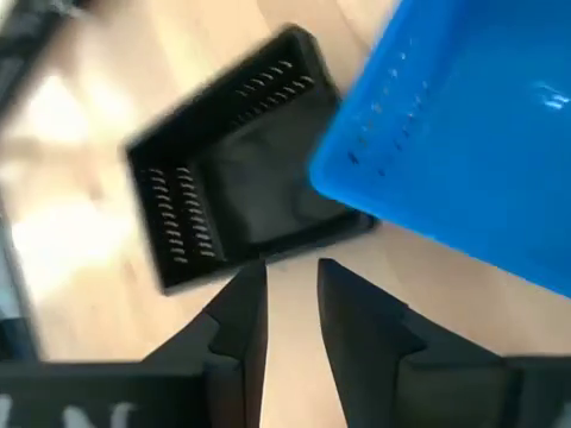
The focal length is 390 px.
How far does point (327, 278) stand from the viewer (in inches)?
3.76

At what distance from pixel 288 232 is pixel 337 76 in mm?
111

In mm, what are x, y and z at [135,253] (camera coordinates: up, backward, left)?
(-41, -384, 155)

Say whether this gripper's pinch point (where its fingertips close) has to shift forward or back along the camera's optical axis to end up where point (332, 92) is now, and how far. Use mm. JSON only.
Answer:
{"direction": "forward", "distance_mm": 96}

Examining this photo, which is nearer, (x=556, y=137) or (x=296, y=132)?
(x=556, y=137)

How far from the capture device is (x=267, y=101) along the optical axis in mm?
257

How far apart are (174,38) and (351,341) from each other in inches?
13.44

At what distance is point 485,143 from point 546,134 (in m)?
0.026

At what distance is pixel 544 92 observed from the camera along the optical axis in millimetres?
195

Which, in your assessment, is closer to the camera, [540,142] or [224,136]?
[540,142]

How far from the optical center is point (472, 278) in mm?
218

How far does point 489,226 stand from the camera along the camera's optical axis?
20.9cm

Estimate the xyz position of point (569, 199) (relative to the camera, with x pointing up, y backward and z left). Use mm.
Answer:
(7, -192, -135)

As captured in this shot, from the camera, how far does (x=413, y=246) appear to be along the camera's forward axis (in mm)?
235

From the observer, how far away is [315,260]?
0.889ft

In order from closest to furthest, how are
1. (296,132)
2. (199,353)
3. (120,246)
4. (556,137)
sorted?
1. (199,353)
2. (556,137)
3. (296,132)
4. (120,246)

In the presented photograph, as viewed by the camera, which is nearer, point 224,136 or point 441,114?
point 441,114

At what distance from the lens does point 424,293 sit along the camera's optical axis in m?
0.232

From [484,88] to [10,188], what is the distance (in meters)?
0.616

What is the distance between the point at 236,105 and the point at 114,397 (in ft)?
0.783

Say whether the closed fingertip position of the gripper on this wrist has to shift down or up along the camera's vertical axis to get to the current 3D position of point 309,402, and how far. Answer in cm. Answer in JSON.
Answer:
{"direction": "down", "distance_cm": 11.7}

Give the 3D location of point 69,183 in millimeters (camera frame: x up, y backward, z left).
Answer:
(37, -450, 264)

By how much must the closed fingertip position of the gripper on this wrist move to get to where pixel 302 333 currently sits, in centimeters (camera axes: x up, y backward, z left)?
(-6.7, -16.8, -0.9)

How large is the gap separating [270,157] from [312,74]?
0.086m

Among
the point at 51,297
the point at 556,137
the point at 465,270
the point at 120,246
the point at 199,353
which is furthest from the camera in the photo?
the point at 51,297

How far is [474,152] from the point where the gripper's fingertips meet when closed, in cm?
15.1

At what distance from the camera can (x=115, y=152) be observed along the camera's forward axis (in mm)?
396
